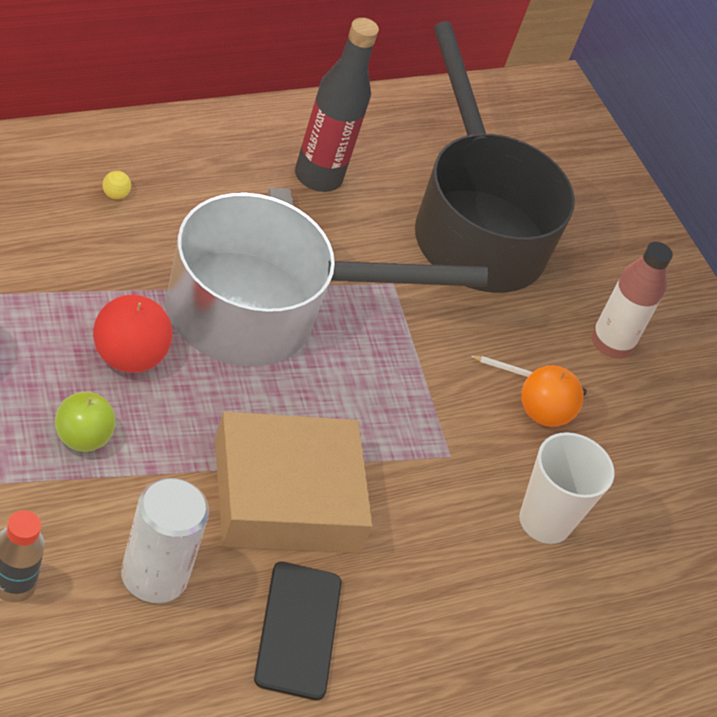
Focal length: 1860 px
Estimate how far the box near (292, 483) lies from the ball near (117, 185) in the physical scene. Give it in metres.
~0.45 m.
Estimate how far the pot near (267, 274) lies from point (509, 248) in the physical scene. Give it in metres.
~0.28 m.
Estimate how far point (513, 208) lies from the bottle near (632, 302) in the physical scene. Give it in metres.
~0.25 m.
